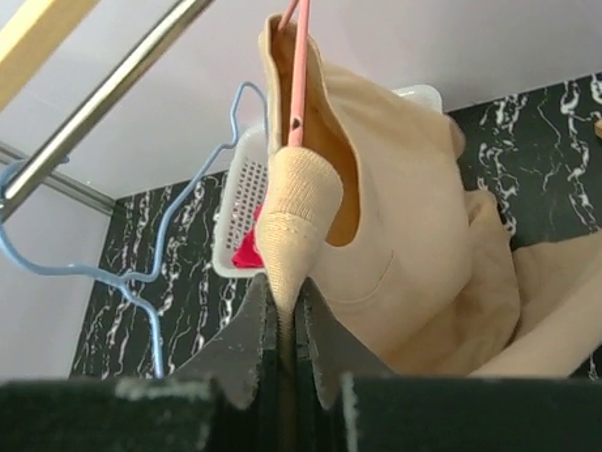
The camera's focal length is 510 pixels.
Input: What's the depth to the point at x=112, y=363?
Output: 968 mm
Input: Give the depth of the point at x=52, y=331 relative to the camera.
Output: 1029 mm
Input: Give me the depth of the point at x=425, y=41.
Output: 654 mm
